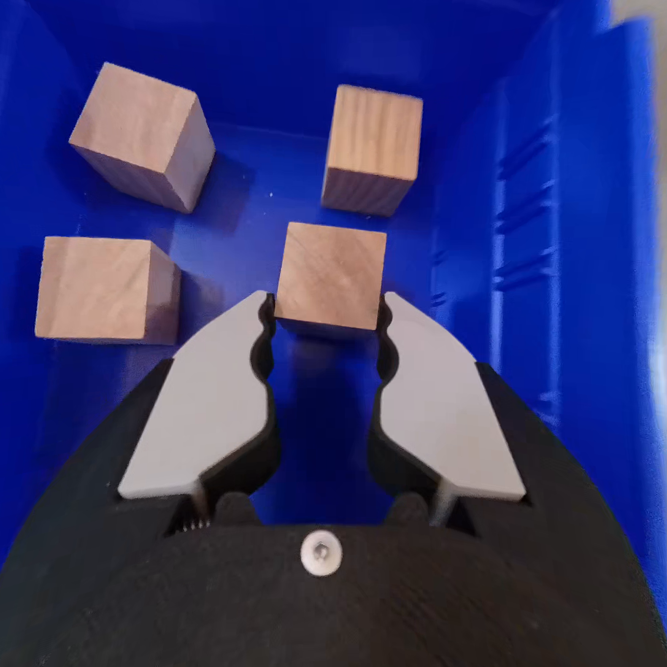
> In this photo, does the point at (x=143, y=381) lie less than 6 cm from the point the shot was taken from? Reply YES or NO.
NO
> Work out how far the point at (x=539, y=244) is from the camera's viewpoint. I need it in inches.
4.6 in
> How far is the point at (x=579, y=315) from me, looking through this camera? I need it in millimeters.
101 mm
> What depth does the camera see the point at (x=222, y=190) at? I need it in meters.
0.173 m
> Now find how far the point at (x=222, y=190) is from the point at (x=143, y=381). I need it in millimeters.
124 mm
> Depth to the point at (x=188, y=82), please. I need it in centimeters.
15.3 cm
